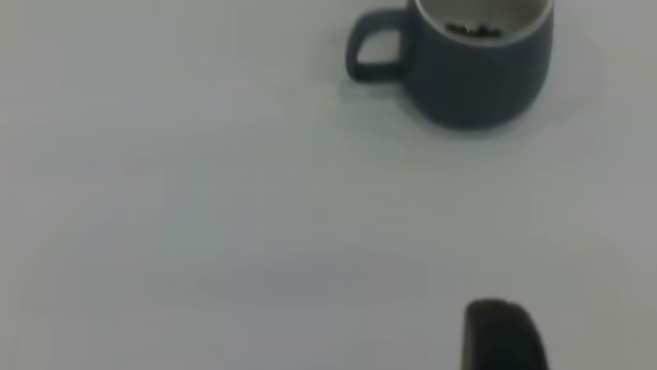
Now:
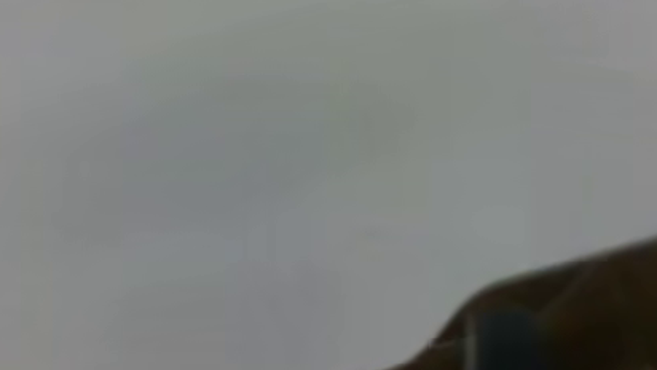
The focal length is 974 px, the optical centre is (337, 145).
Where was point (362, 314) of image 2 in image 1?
out of view
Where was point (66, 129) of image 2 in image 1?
[230, 319]
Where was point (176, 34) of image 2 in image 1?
[342, 256]
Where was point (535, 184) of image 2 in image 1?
out of view
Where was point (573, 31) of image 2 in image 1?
out of view
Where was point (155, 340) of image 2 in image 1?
out of view
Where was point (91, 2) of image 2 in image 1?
[278, 213]
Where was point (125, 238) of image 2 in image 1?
out of view
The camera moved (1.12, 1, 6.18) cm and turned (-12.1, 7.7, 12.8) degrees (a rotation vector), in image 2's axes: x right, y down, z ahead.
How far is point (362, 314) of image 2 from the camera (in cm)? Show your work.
Match in image 1: out of view, so can't triangulate
Depth by eye ≈ 45.4 cm
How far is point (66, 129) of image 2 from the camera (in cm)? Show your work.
Match in image 1: (230, 319)
Lens distortion: small
Without the rotation = (230, 319) rotated by (12.1, -7.7, -12.8) degrees = (117, 148)
Shift in x = 117 - 66 = 51 px
Pixels from centre = 117 - 337 = -220 px
Depth = (focal length × move right - pixels from centre × move ahead) / shift = (974 × 1.12 - (-220) × 6.18) / 51 = (1090.88 - (-1359.6)) / 51 = 2450.48 / 51 = 48.0 cm
